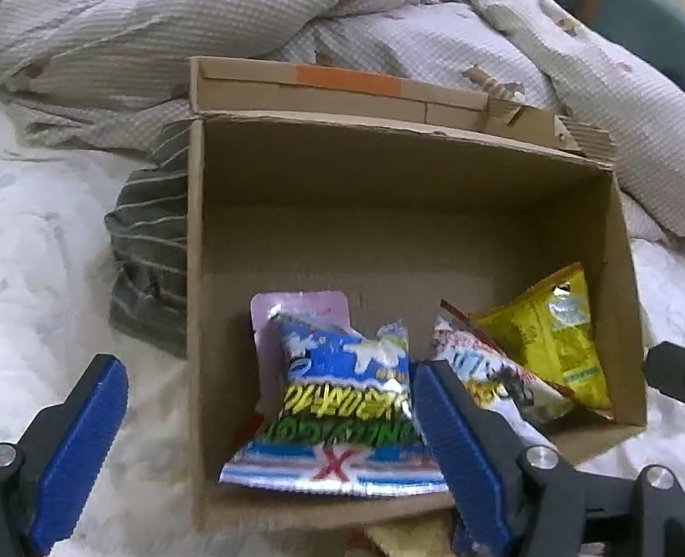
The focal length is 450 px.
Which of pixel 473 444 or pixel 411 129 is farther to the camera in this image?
pixel 411 129

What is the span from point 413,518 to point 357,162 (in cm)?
19.3

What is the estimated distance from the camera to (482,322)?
0.320m

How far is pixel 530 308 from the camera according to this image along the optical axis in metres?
0.297

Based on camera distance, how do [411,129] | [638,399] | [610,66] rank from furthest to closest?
1. [610,66]
2. [638,399]
3. [411,129]

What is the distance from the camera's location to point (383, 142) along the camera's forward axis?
22.7 centimetres

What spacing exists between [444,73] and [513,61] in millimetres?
105

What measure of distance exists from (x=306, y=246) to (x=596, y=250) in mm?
212

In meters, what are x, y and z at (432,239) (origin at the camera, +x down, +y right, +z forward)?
(-0.028, 0.067, 0.330)

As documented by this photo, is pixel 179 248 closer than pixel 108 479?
No

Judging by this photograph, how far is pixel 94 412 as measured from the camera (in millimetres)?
83

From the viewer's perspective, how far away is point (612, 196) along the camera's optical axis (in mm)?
279

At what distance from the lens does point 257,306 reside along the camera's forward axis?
259mm

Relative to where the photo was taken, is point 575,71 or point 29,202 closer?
point 29,202

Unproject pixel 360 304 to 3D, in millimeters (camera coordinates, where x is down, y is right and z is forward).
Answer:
(17, 12, 300)

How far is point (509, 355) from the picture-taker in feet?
0.972

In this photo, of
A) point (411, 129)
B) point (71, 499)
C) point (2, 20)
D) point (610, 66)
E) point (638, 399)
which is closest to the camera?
point (71, 499)

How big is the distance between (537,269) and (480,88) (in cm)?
24.7

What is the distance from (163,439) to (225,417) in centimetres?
4.2

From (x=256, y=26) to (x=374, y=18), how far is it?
17.4cm

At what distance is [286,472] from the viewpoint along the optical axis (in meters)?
0.187

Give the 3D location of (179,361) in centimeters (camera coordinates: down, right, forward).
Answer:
(5.6, -10.5, 28.1)

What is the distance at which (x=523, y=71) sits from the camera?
0.492m
